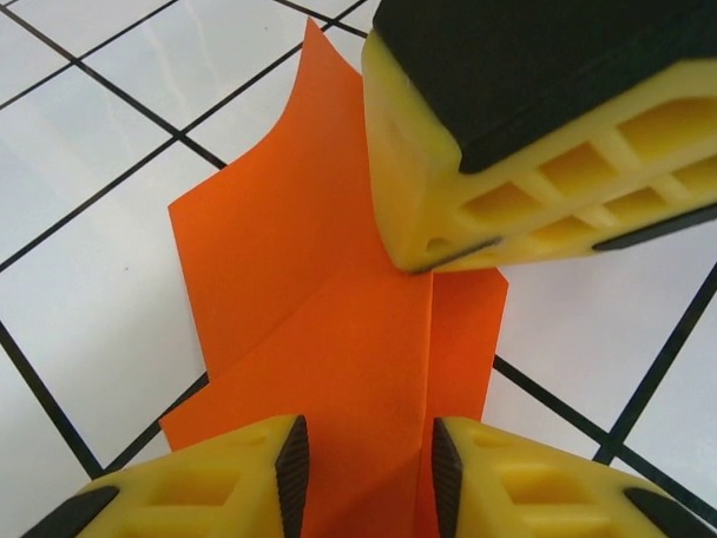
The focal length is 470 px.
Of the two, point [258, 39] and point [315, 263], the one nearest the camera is point [315, 263].
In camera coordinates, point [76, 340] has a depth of sixteen centimetres.
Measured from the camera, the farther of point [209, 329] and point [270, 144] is point [270, 144].
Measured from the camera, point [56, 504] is thirteen centimetres away.
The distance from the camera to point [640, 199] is seven centimetres.
